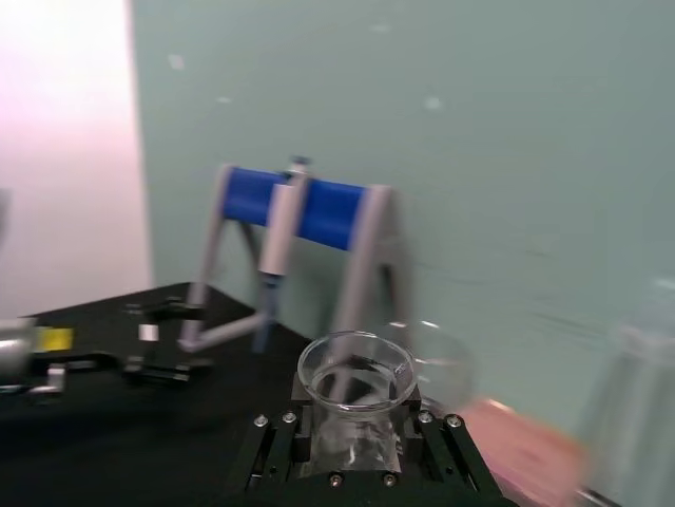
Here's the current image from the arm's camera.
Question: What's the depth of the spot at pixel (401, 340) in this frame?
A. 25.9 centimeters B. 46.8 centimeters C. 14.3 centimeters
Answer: B

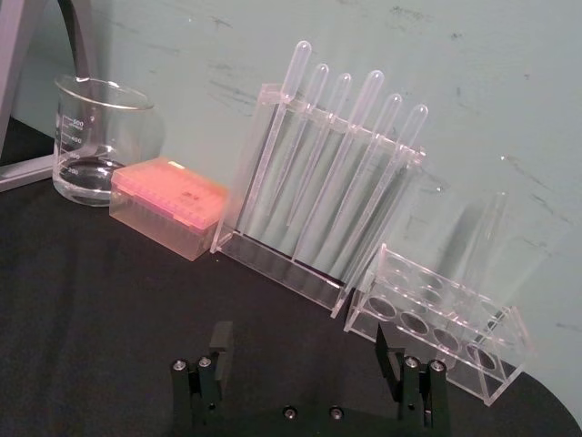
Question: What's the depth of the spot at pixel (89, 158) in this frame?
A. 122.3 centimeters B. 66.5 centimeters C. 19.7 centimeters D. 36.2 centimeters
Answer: D

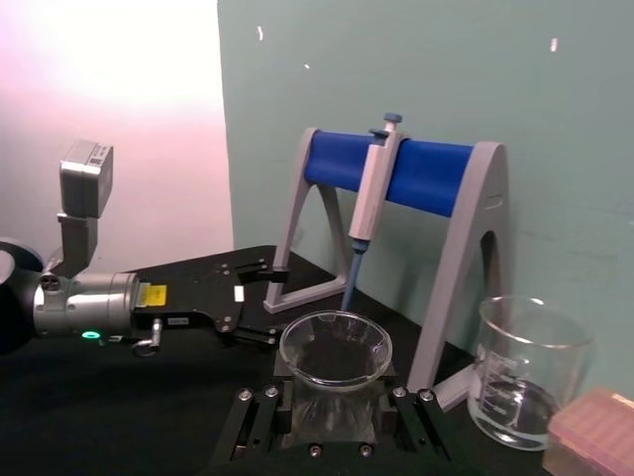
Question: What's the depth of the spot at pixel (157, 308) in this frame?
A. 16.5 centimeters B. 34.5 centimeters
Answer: B

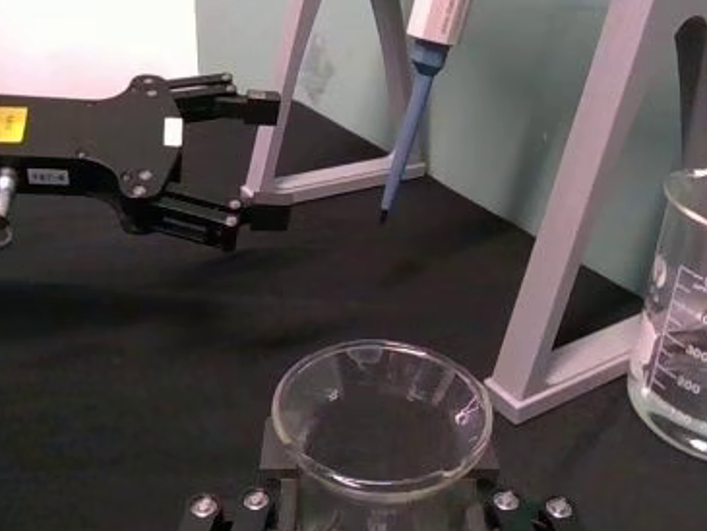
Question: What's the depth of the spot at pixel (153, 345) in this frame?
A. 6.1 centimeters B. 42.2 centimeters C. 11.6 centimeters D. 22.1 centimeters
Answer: B

